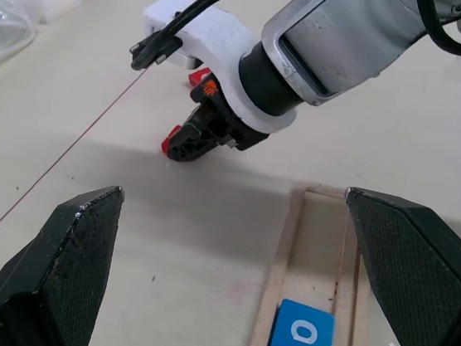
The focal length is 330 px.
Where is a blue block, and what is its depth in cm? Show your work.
Pixel: (302, 334)
Endpoints: (275, 324), (332, 343)
Span in pixels = √((332 - 275)² + (343 - 324)²) = 60 px
Real span ≈ 3.1 cm
Depth = focal length × real span / span in pixels = 330 × 3.1 / 60 = 17.1 cm
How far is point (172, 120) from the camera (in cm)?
30.8
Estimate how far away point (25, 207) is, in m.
0.246
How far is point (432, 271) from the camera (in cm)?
6.4
